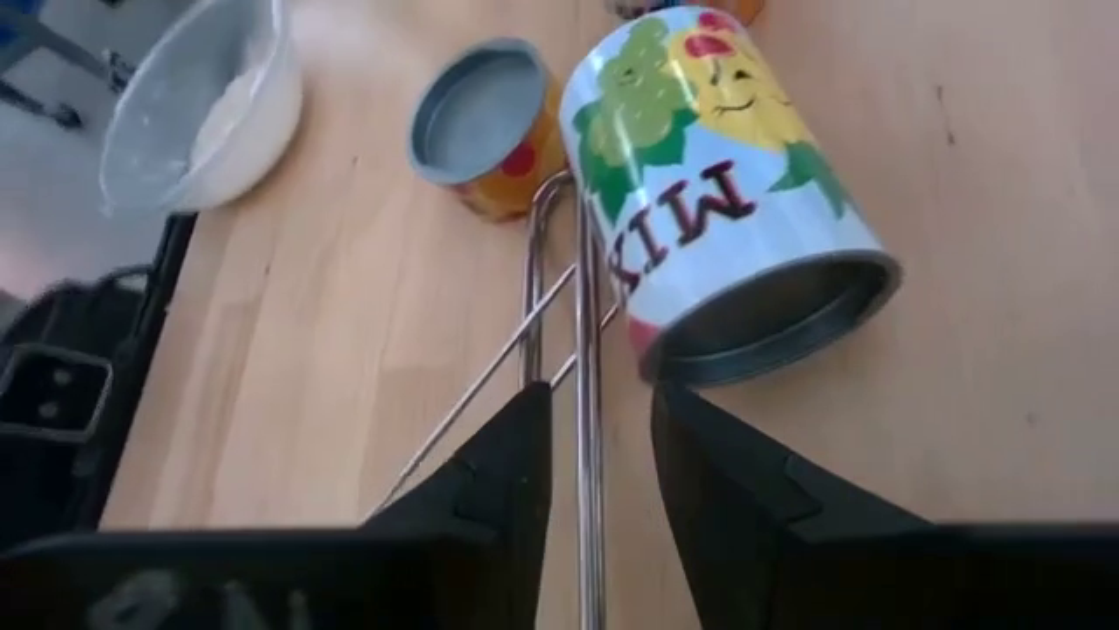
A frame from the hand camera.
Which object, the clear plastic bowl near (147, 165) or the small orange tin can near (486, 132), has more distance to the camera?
clear plastic bowl
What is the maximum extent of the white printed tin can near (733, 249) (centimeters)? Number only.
10.2
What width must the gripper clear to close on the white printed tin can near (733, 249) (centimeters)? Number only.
5.6
